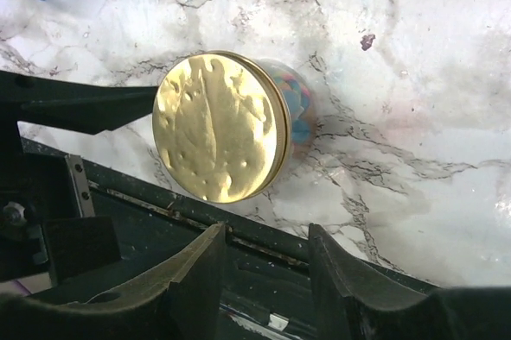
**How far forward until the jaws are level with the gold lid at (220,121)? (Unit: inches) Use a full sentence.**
The remaining forward travel before the fingers are even with the gold lid at (220,121) is 2.4 in.

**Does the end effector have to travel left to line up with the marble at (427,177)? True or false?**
False

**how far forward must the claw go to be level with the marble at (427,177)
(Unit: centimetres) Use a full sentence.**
The forward offset of the marble at (427,177) from the gripper's fingertips along the tool axis is 5.7 cm.

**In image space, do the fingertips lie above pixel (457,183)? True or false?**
False.

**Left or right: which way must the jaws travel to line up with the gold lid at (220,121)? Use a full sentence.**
Compared with the jaws, the gold lid at (220,121) is off to the left.

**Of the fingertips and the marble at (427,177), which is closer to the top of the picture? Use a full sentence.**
The marble at (427,177) is nearer the top of the picture than the fingertips.

